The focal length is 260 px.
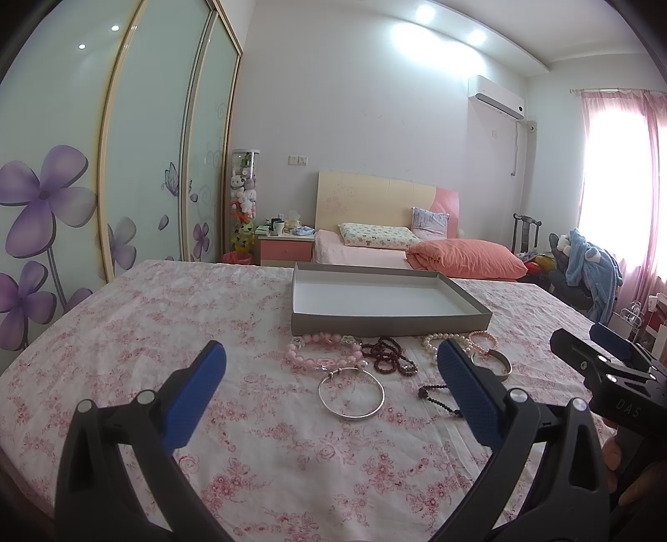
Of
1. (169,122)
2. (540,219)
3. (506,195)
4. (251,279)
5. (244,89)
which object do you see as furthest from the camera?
(506,195)

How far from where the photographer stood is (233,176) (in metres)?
1.982

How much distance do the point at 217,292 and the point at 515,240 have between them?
2.890 m

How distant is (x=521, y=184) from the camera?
2508 millimetres

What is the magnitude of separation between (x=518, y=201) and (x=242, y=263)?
3.296 metres

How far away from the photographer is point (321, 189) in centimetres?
225.0

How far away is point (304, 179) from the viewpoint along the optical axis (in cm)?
226.7

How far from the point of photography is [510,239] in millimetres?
2744

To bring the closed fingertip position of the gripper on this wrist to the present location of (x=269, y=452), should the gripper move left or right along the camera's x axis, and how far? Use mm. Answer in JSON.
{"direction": "left", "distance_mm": 51}

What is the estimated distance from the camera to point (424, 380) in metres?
0.268

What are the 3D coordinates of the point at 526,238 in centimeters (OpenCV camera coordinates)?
(214.6, -37.0, 222.9)

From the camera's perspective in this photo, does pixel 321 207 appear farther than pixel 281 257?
Yes

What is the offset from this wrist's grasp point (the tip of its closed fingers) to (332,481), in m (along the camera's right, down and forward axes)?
(0.000, 0.125, 0.016)

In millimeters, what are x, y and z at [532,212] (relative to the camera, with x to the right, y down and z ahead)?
(2489, -736, 2402)

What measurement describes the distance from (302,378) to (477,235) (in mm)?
3003

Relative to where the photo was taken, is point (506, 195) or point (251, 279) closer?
point (251, 279)

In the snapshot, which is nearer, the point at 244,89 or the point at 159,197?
the point at 159,197

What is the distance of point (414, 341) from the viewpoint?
0.346 m

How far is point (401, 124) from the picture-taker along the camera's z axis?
2.171 m

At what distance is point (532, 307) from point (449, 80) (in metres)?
2.801

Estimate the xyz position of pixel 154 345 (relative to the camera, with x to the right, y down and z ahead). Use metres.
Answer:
(-0.229, 0.094, 0.261)

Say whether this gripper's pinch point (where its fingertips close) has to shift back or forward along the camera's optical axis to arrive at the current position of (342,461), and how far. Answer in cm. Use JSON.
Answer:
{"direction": "forward", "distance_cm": 3.5}

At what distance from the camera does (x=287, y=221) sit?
7.420 ft

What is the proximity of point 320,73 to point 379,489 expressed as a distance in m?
2.728

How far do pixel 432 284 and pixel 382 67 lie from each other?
251.5 cm

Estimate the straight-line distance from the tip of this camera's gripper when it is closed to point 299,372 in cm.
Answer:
16.3

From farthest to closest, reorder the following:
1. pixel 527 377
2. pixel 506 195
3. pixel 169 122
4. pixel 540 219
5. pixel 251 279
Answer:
pixel 506 195 → pixel 540 219 → pixel 169 122 → pixel 251 279 → pixel 527 377
